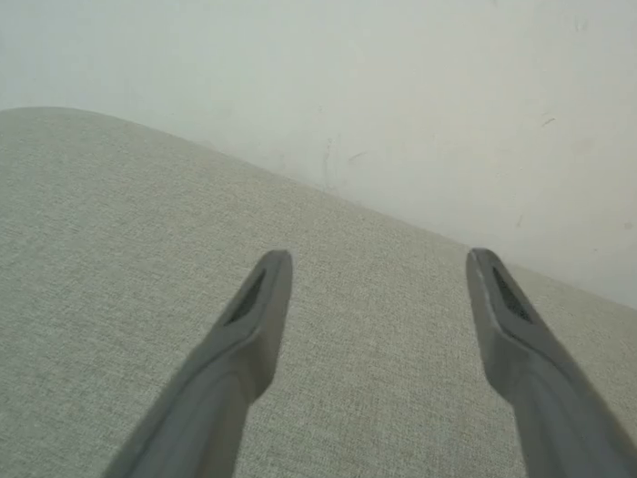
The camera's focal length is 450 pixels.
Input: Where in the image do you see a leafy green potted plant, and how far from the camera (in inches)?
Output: no leafy green potted plant visible
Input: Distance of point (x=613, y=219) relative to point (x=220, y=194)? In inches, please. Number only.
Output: 18.1
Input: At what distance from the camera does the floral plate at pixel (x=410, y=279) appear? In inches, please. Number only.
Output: no floral plate visible
